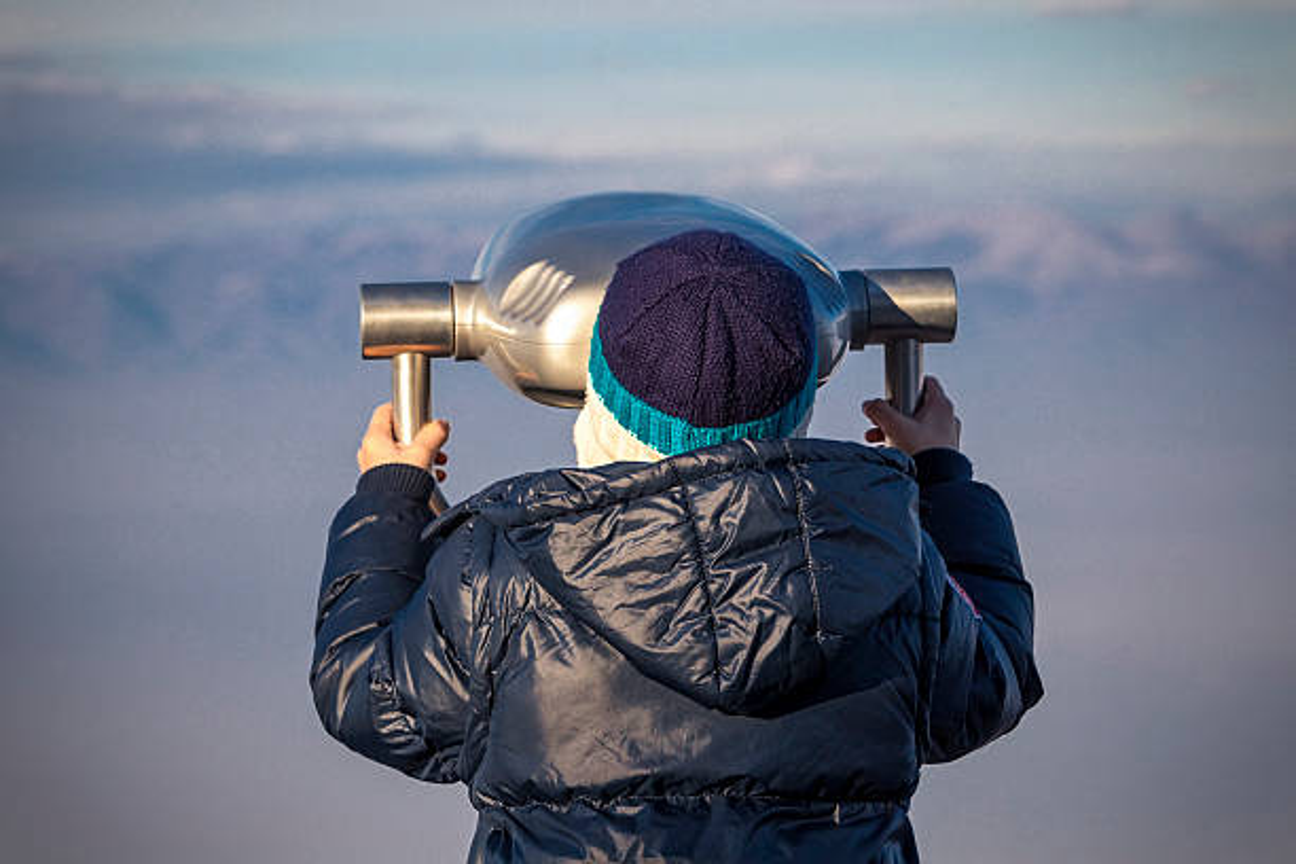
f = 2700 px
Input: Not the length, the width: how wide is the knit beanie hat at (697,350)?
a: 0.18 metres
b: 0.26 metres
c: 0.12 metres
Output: a
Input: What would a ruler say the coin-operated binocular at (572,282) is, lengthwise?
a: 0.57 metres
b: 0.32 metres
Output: a
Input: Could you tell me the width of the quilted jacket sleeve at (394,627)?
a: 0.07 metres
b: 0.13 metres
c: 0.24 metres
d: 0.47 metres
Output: b
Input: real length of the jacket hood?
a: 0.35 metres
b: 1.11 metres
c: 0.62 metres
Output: a
